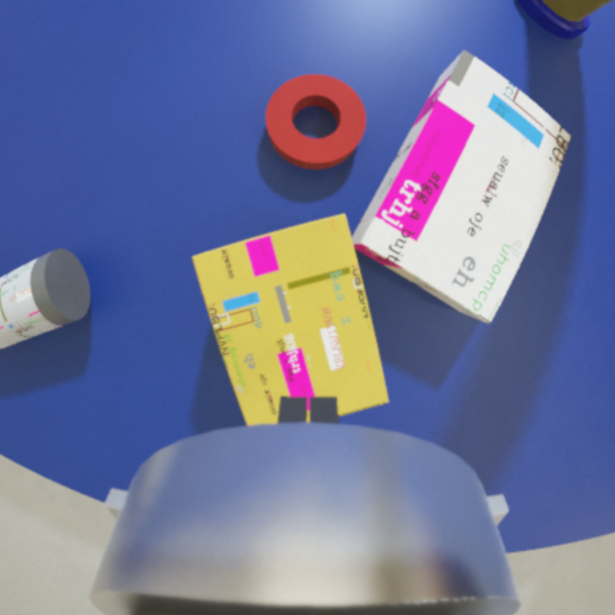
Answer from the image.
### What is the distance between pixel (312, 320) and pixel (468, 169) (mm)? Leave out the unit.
134

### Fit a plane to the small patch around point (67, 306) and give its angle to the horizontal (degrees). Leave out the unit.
90

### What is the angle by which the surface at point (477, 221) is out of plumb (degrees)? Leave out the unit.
90

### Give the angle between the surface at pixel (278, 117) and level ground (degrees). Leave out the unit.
0

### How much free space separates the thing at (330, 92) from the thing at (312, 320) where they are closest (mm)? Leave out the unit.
40

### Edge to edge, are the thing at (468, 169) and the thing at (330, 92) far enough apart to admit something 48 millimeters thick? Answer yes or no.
No

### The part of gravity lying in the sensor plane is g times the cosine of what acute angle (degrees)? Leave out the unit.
80

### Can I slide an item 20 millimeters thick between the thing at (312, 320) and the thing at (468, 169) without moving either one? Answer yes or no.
No

